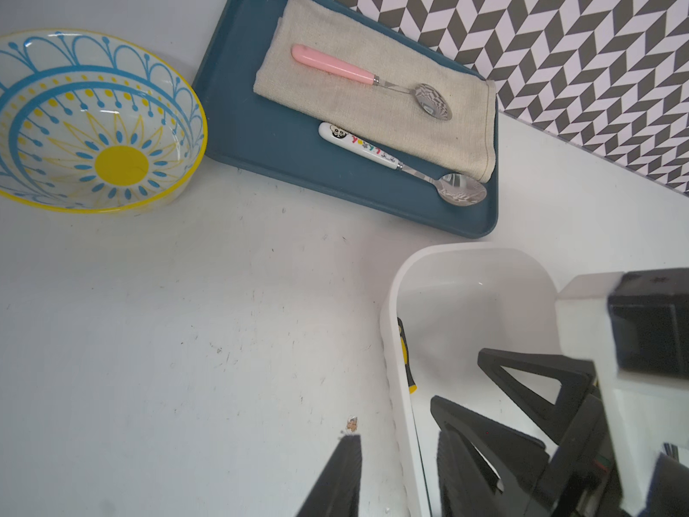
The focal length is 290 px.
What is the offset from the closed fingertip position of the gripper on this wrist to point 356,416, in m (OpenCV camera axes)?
(0.000, 0.072, 0.149)

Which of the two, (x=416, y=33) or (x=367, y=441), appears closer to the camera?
(x=367, y=441)

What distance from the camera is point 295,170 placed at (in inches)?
11.73

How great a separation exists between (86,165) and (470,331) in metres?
0.36

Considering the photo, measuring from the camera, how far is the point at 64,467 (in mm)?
202

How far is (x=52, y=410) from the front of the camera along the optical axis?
8.29 inches

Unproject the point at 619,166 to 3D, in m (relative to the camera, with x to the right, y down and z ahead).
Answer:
(0.484, -0.152, 0.460)

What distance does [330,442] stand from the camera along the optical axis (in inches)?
9.14

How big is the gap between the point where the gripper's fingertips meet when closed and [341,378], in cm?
16.3

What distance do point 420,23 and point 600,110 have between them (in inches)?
11.47

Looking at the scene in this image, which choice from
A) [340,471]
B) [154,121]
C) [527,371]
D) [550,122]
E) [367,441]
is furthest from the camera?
[550,122]

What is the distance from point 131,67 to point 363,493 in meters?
0.37

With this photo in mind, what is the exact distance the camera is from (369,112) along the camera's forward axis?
328 mm

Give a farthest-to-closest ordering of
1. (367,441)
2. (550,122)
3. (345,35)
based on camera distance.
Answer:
(550,122) > (345,35) > (367,441)

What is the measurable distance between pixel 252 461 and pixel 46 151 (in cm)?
26.5

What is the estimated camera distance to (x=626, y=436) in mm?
101

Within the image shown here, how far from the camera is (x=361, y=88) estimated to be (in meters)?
0.34

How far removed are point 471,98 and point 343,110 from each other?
7.10 inches

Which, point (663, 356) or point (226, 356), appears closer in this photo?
point (663, 356)

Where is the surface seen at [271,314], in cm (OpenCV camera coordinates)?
(-6.1, 4.6, 25.5)

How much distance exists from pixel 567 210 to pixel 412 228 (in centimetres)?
26.5

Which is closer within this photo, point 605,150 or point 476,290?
point 476,290

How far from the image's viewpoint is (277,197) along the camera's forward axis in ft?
0.95

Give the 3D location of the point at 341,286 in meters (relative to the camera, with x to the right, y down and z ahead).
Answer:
(-0.001, 0.026, 0.275)

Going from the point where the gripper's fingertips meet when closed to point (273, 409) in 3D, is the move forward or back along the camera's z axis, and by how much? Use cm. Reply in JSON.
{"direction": "forward", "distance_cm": 14.1}

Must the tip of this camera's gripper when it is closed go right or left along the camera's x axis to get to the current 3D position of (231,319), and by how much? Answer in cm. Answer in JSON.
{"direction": "left", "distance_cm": 10.3}

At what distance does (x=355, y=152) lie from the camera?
313mm
